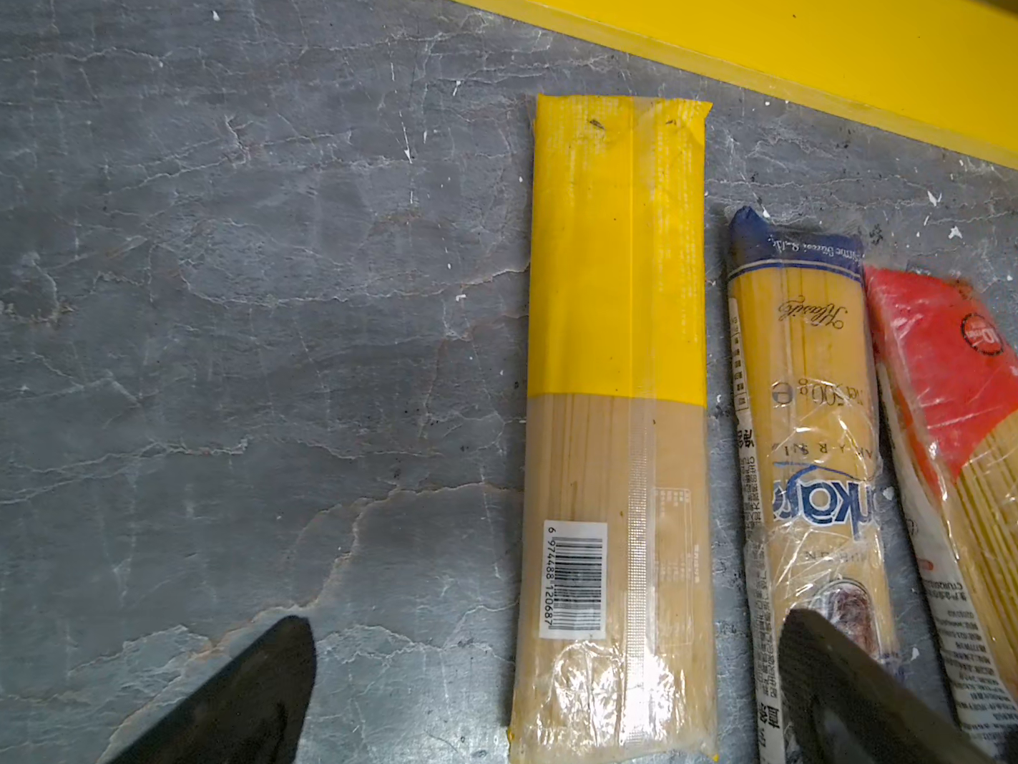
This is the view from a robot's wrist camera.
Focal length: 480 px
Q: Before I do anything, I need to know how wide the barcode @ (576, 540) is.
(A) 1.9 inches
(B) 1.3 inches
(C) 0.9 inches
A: C
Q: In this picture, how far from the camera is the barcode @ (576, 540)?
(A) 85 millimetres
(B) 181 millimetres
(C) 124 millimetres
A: B
